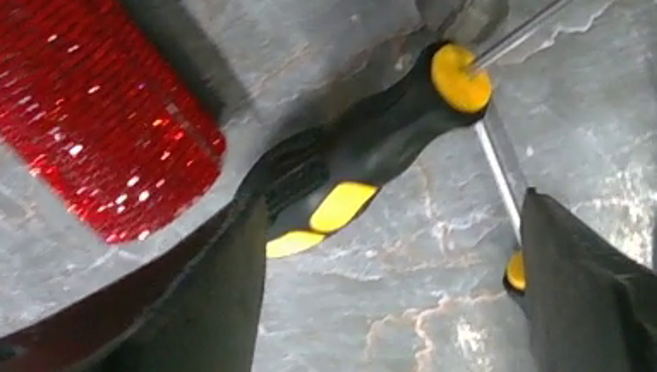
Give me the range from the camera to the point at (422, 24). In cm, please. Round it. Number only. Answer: 16
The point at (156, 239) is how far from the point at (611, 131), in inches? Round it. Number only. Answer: 6
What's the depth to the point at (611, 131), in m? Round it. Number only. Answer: 0.16
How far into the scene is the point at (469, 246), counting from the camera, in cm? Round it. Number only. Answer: 20
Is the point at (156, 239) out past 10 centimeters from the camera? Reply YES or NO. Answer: YES
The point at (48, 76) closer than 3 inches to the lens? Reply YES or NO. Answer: NO
